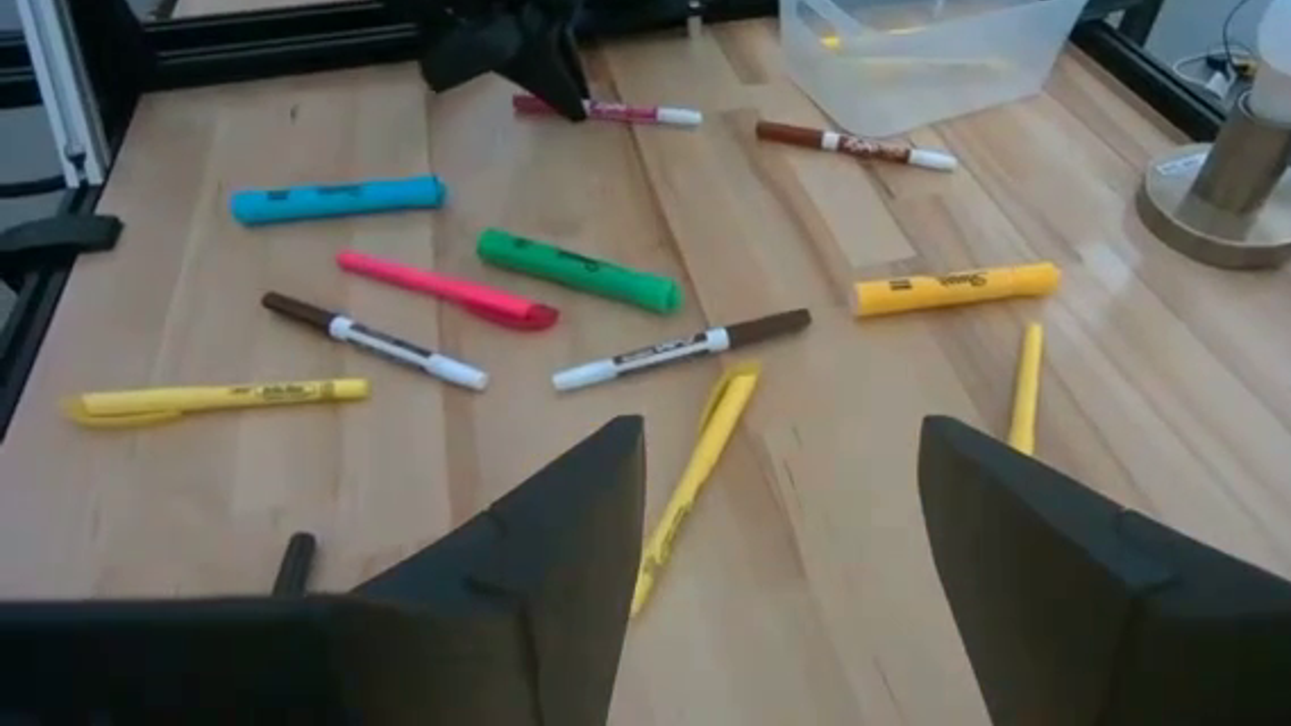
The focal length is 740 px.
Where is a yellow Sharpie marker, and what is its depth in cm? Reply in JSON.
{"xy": [107, 409], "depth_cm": 33.6}
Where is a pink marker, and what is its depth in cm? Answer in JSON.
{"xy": [502, 307], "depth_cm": 38.4}
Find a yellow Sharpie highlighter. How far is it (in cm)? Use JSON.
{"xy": [890, 296], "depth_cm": 39.2}
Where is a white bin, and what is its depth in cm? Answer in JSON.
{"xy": [920, 41], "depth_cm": 47.5}
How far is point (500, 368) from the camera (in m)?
0.37
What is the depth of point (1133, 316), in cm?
40.9
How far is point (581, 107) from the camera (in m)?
0.51
